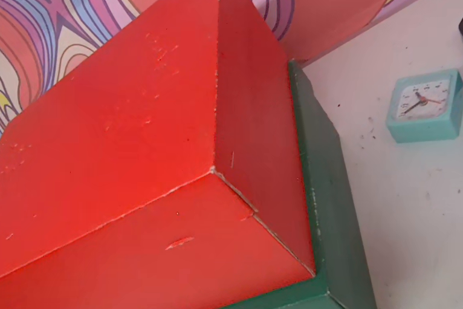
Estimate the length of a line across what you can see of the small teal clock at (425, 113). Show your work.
Physical size ~ 6.7 cm
Edges: (423, 75), (428, 139)
Size in the image = sqrt((428 - 423)**2 + (139 - 75)**2) = 64 px
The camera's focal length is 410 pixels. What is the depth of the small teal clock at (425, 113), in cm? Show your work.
Distance from the camera = focal length * physical size / size in the image = 410 * 6.7 / 64 = 42.9 cm
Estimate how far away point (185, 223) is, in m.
0.23
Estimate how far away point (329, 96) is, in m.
0.54
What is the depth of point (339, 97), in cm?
53.1
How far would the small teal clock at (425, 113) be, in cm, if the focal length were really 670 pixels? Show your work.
Distance from the camera = focal length * physical size / size in the image = 670 * 6.7 / 64 = 70.1 cm
